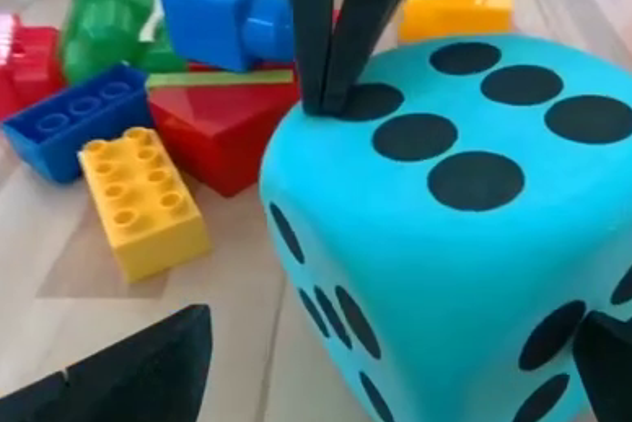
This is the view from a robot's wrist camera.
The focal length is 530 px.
> does the gripper's pointing line pass within 5 centimeters of the yellow brick seen at (147, 211)
Write 1 for yes and 0 for no.
0
> Robot, how far up or down in your own frame do you need to shift to line up with the die seen at (484, 206)? Answer in a sentence.
Viewed through the wrist-mounted camera, the die seen at (484, 206) is displaced vertically from the gripper's boresight by 3.0 centimeters up.
> Is the die seen at (484, 206) sitting left or right of the fingertips? Answer in a sentence.
Compared with the jaws, the die seen at (484, 206) is off to the right.
> camera to the yellow brick seen at (147, 211) distance pls
Answer in a sentence.
The estimated depth of the yellow brick seen at (147, 211) from the camera is 18.9 centimeters.
